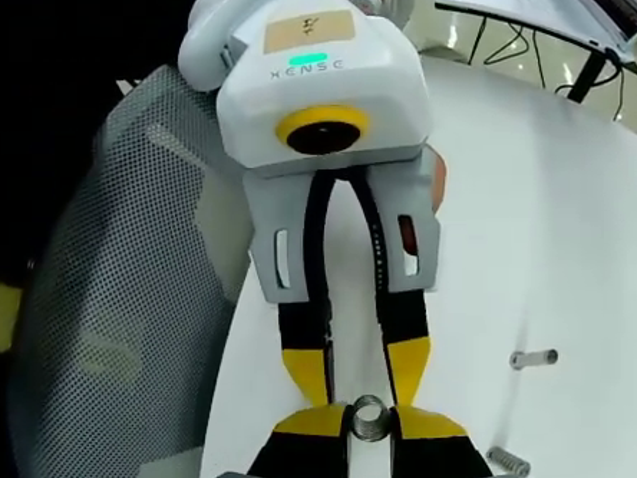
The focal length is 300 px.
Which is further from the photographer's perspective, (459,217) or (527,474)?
(459,217)

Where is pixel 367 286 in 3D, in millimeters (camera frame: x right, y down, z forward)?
(42, 41, 257)

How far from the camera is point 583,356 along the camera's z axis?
19.0 centimetres

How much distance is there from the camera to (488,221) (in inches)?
10.37

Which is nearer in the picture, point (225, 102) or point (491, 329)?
point (225, 102)

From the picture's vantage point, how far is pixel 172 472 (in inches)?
8.51

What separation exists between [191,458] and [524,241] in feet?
1.352

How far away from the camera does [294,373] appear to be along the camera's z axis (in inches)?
5.38

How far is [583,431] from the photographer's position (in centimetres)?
15.8

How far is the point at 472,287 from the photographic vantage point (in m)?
0.240

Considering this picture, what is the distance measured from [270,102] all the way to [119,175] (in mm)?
186

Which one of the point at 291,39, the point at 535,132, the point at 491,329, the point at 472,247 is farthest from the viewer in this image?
the point at 535,132

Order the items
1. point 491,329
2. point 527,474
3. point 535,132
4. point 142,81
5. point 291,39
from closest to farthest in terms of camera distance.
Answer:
point 291,39
point 527,474
point 142,81
point 491,329
point 535,132

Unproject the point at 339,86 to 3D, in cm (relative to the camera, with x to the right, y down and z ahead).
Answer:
(0.4, -3.9, 7.1)

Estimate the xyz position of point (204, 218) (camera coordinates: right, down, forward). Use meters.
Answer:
(-0.105, -0.020, 0.266)

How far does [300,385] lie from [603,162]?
458 millimetres

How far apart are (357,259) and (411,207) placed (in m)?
0.144

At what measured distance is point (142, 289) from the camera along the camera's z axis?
21.6cm

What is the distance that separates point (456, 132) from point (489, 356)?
0.249 metres

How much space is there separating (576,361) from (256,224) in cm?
29.5

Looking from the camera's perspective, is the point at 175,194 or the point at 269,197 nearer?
the point at 269,197

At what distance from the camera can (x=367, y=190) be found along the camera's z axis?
13.3cm

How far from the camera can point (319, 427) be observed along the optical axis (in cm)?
8.5
